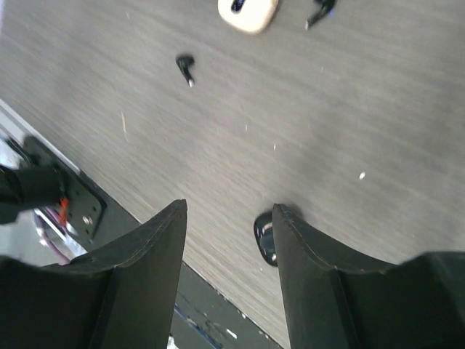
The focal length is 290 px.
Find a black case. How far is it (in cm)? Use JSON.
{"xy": [267, 241], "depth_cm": 25.7}
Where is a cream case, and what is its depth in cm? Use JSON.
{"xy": [248, 11], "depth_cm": 24.1}
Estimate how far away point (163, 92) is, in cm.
32.0
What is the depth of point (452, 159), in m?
0.206
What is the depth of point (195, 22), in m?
0.291
